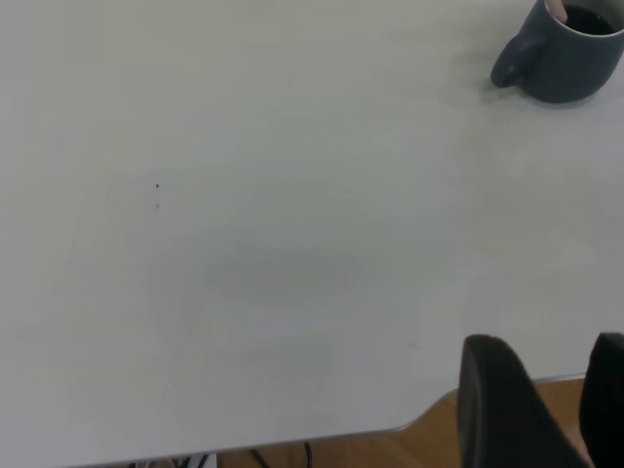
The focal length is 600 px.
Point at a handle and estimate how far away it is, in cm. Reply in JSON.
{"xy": [519, 56], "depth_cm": 53.2}
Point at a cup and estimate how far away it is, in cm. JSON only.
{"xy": [560, 62], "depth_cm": 52.9}
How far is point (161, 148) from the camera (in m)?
0.556
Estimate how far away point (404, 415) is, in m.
0.448
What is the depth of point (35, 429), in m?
0.446
